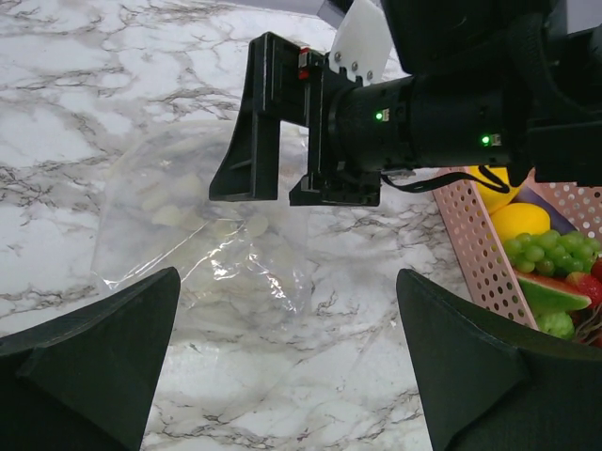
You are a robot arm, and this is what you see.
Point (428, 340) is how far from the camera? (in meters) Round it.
About 0.11 meters from the camera.
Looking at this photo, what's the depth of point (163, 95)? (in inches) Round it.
Roughly 19 inches from the viewpoint.
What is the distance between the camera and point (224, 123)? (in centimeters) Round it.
About 49 centimeters.
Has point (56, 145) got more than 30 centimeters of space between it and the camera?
Yep
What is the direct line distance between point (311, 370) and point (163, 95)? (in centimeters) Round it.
roughly 40 centimeters
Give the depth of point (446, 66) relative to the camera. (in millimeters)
The camera is 172 millimeters from point (446, 66).
